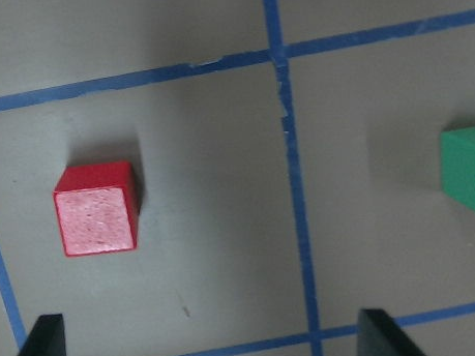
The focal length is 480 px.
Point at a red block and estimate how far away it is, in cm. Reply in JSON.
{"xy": [95, 197], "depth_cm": 31.1}
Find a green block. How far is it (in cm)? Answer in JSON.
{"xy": [470, 150], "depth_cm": 33.0}
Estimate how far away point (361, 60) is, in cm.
34.4
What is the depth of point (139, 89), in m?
0.343
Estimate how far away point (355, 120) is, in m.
0.356
